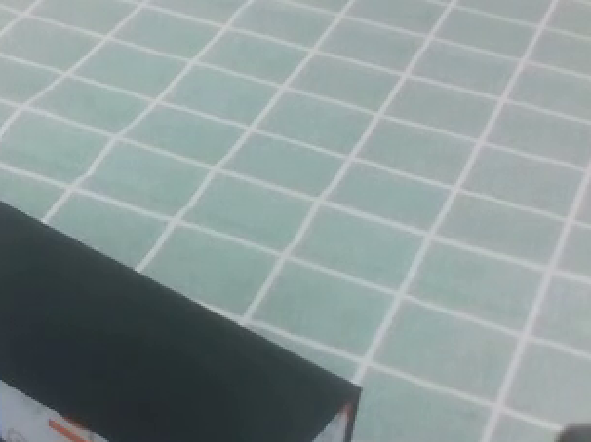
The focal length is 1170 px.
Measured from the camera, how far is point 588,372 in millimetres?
432

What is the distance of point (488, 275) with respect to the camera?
470 millimetres

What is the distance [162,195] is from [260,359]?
0.470 ft

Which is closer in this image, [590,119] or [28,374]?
[28,374]

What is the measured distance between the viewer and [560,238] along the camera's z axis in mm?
493

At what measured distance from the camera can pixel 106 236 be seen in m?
0.463

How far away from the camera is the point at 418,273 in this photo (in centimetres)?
46.6

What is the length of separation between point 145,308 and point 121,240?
89 millimetres

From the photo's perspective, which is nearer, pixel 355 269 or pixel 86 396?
pixel 86 396

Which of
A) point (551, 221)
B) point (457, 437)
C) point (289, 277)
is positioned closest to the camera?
point (457, 437)

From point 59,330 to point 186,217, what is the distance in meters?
0.123

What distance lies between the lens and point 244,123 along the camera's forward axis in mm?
538

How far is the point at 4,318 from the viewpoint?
0.369 m

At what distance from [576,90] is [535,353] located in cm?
19.4

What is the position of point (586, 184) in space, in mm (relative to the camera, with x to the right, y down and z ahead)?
(125, -15, 527)

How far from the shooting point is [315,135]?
53.7 centimetres

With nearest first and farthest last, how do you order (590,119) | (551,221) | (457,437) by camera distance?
(457,437) < (551,221) < (590,119)

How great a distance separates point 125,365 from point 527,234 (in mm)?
204

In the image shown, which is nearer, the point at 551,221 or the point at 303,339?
the point at 303,339

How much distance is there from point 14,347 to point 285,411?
87mm

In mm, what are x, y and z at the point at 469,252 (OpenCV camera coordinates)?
(69, 13, 480)

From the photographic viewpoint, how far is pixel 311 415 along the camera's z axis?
1.139 feet

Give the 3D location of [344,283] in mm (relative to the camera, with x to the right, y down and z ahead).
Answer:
(19, 24, 456)
